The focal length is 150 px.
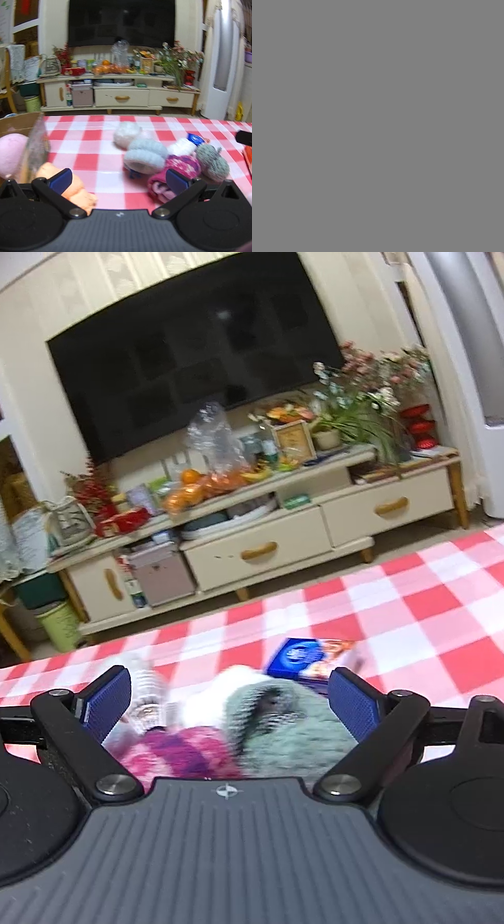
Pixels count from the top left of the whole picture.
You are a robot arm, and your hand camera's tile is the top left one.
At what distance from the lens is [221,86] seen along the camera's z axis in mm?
1191

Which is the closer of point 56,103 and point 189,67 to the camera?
point 56,103

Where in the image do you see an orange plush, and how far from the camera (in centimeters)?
(75,188), 19.2 centimeters

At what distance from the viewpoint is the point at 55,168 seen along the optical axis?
19.4 cm

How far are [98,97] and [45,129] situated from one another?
3.405 ft

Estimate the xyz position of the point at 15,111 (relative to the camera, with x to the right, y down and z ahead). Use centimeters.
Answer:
(-111.1, -16.4, 114.3)

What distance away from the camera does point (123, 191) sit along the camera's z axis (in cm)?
23.6

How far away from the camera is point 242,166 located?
0.283 m

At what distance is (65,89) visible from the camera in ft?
4.065

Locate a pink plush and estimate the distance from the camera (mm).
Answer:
[9, 153], 189 mm

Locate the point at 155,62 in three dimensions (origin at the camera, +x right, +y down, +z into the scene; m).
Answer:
(0.311, -0.653, 1.361)

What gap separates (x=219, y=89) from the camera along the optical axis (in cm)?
121.1

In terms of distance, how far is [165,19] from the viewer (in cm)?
114.6

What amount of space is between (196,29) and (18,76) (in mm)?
1946

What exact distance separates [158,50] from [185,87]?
48.3cm

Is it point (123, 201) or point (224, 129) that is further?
point (224, 129)

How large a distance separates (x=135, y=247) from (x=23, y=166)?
0.567 ft

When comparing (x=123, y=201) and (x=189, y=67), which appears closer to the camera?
(x=123, y=201)

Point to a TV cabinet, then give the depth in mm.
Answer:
(120, 93), 1289 mm

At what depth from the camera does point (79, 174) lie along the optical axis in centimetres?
26.2

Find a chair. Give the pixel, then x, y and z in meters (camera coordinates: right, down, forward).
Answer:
(7,71), at (-1.068, -0.523, 0.927)
